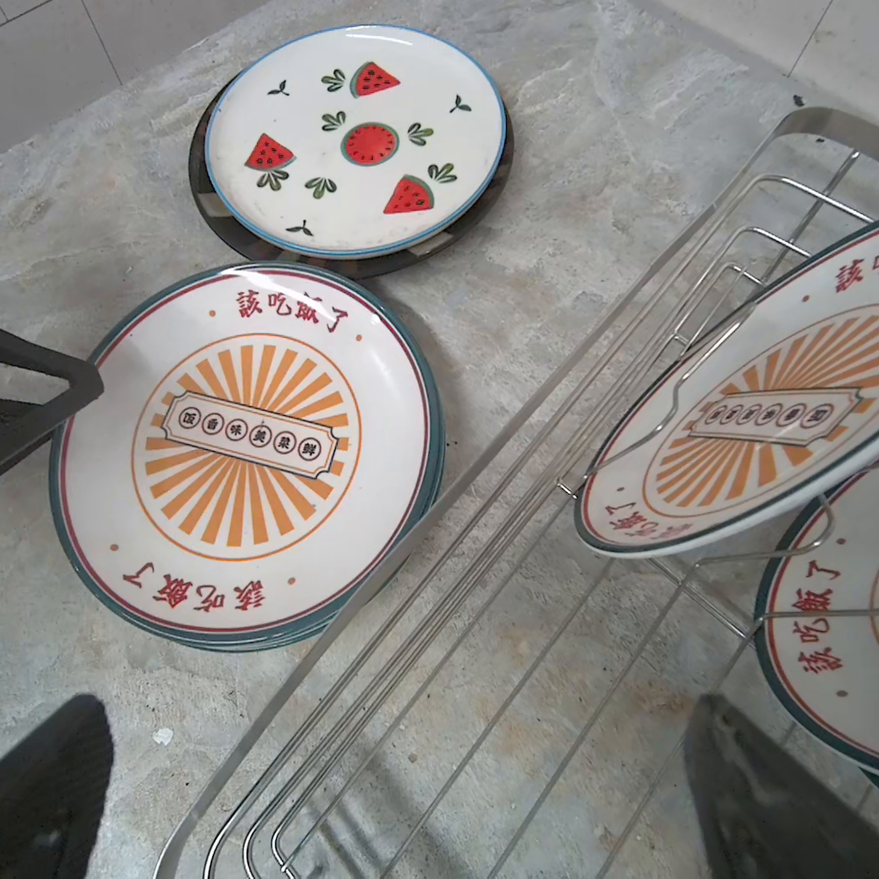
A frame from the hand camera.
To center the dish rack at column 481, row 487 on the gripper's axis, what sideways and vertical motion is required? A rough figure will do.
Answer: right: 2 inches, down: 4 inches
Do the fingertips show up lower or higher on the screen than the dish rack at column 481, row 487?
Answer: lower
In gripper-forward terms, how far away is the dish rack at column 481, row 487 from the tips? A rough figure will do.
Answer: 8 inches
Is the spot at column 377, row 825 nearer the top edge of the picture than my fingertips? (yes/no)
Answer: no
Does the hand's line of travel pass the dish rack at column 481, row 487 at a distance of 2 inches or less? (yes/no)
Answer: no
